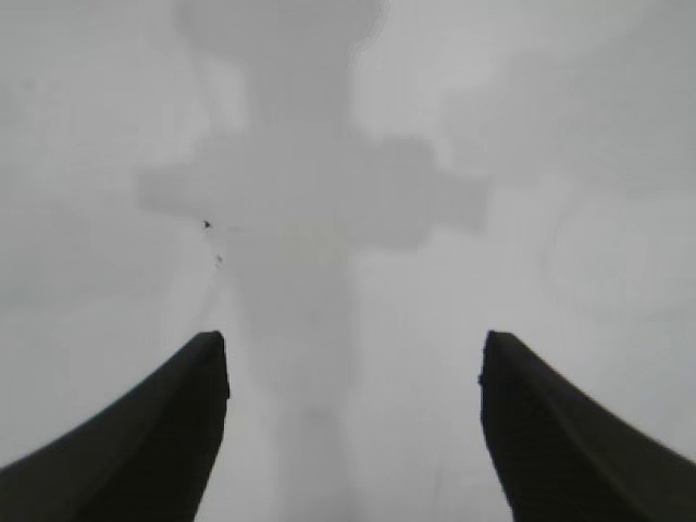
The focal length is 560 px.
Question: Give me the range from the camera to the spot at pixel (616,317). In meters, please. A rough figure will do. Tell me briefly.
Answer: Roughly 0.30 meters from the viewpoint.

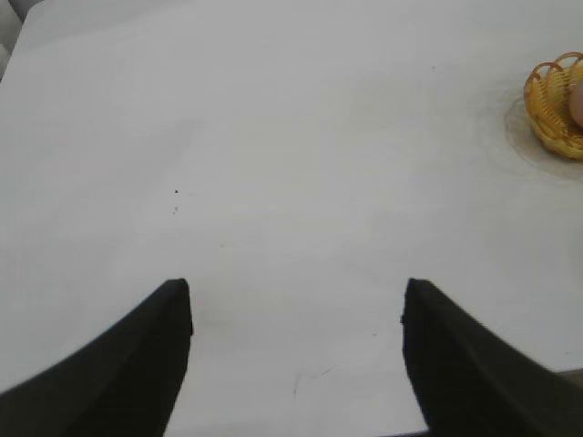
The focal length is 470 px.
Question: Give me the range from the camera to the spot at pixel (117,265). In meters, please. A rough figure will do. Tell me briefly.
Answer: Roughly 0.38 meters from the viewpoint.

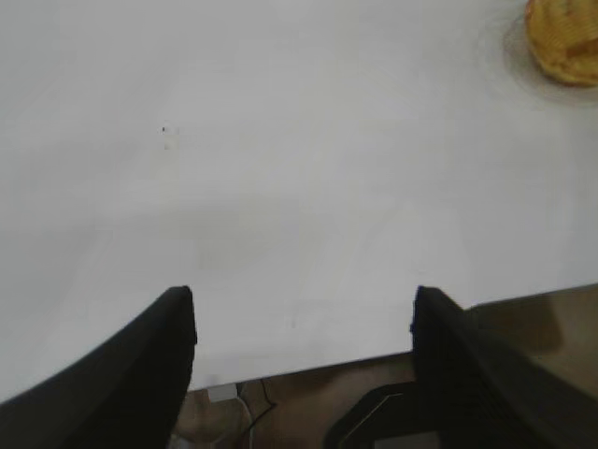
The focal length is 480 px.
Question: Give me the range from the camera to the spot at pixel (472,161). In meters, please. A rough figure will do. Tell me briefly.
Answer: Roughly 0.41 meters from the viewpoint.

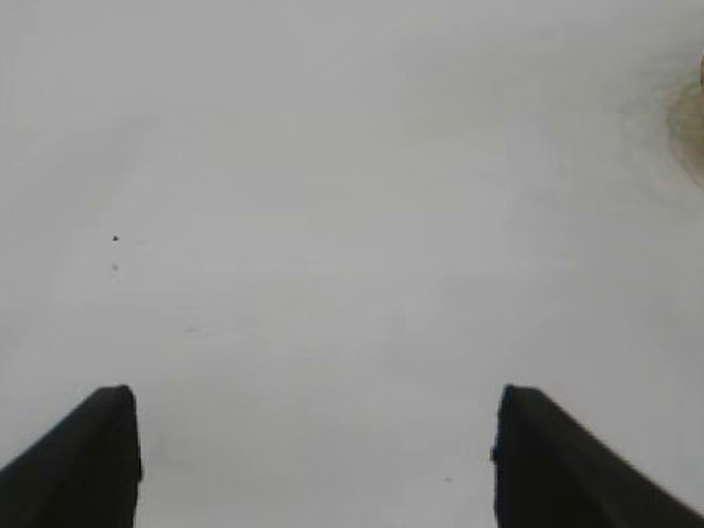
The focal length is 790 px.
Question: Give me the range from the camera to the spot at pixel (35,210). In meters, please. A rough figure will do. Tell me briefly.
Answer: Roughly 0.43 meters from the viewpoint.

